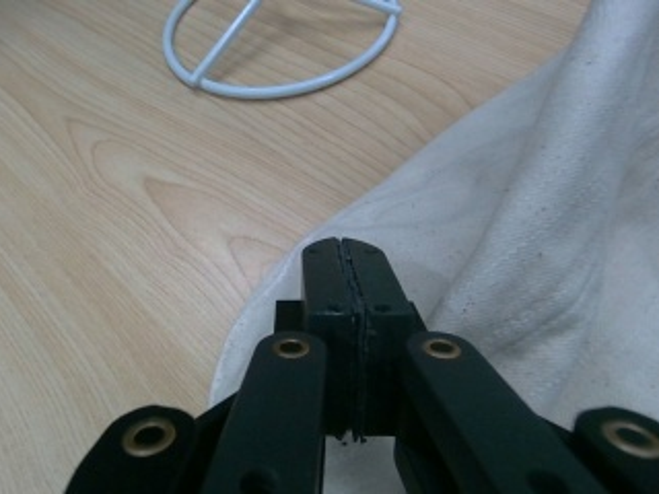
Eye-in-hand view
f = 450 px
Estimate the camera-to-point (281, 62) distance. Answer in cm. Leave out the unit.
24.1

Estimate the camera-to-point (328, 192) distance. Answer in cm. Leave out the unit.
19.5

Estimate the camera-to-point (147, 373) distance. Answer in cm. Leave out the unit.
15.8

